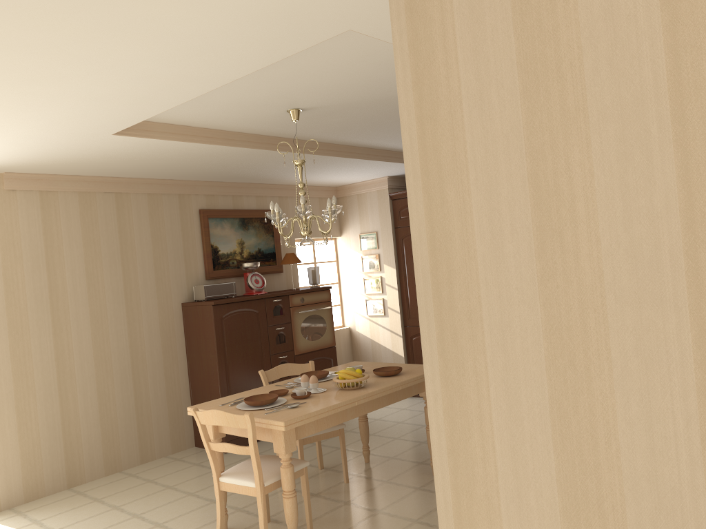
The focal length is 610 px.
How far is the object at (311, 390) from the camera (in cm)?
391.1
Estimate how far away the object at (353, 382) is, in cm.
389.6
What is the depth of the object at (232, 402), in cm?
381.4
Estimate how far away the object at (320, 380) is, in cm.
430.4
